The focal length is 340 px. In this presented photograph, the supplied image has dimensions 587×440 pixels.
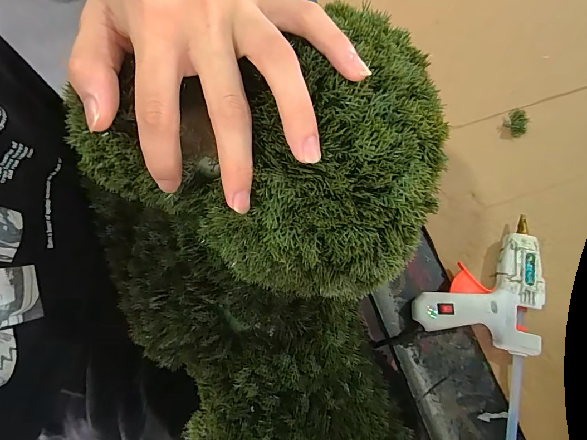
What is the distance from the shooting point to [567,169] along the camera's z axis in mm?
399

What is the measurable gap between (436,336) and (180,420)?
29.9 centimetres

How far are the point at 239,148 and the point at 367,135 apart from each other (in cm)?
6.5

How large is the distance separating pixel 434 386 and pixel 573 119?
36.3 cm

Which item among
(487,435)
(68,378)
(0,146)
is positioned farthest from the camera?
(68,378)

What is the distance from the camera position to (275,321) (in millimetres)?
276

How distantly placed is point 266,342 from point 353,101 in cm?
20.4

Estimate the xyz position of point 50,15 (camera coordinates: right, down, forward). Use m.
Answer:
(-1.172, -0.984, 1.635)

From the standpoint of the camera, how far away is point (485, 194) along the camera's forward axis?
0.386m

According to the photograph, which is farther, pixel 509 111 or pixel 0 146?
pixel 509 111

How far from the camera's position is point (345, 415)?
0.946 feet

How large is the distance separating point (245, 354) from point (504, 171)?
0.353m

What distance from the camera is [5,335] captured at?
0.279 meters

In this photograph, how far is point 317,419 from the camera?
0.281 metres

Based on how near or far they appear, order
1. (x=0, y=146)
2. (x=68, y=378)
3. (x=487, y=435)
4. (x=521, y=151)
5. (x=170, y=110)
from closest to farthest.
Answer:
(x=170, y=110) < (x=0, y=146) < (x=487, y=435) < (x=68, y=378) < (x=521, y=151)

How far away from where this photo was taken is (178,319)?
290mm

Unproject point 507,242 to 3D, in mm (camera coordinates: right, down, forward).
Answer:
(218, 22, 346)

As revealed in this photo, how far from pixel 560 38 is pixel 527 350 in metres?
0.418

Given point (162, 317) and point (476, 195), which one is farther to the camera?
point (476, 195)

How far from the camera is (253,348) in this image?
28.2cm

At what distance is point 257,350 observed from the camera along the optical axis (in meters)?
0.282

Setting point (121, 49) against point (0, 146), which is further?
point (0, 146)

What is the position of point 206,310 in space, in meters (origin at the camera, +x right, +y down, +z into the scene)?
(-0.073, 0.076, 0.285)
